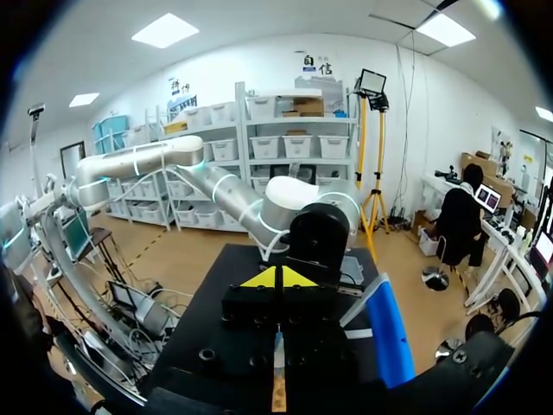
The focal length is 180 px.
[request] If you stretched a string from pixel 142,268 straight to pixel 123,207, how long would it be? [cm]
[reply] 184.2 centimeters.
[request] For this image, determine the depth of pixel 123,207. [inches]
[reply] 100.7 inches.
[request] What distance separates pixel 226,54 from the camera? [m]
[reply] 1.817 meters.
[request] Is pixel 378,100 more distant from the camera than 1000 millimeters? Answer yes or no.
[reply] Yes.
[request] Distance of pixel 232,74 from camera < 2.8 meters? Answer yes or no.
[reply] Yes.
